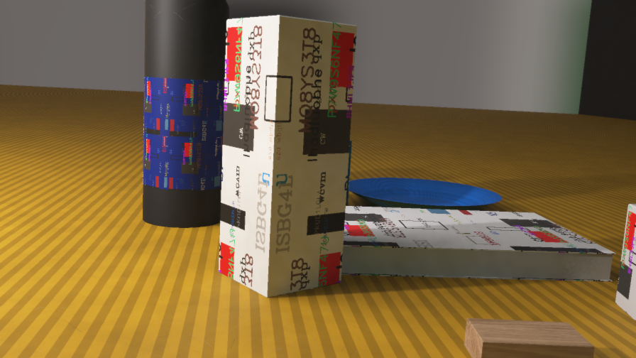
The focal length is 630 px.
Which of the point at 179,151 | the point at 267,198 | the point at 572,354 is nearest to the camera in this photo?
the point at 572,354

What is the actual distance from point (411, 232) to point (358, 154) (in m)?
0.858

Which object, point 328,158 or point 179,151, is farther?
point 179,151

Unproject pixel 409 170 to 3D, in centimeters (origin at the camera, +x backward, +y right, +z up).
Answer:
(-122.0, 17.8, 1.7)

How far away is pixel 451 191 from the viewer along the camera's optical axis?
91.0cm

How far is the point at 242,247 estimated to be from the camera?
489 mm

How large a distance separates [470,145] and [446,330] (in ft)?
4.822

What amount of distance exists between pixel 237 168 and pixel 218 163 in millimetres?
197

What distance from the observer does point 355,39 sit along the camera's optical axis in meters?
0.480

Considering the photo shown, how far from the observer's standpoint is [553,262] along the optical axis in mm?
550

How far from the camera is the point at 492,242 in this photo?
1.859ft

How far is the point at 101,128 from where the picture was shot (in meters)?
1.711

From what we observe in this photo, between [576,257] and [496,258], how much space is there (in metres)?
0.072

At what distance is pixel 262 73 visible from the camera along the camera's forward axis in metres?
0.454

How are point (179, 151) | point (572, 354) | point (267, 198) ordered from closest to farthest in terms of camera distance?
point (572, 354)
point (267, 198)
point (179, 151)

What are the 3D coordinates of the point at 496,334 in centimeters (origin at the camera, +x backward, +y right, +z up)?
(-37.2, 10.5, -9.2)

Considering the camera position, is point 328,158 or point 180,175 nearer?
point 328,158

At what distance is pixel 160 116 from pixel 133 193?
22.0cm

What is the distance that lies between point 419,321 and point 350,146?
357 millimetres

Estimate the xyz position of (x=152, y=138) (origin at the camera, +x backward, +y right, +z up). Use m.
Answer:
(-0.659, -0.173, 0.042)

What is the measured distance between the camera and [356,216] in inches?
25.45

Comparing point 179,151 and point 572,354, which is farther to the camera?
point 179,151

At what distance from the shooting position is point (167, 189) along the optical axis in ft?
2.159
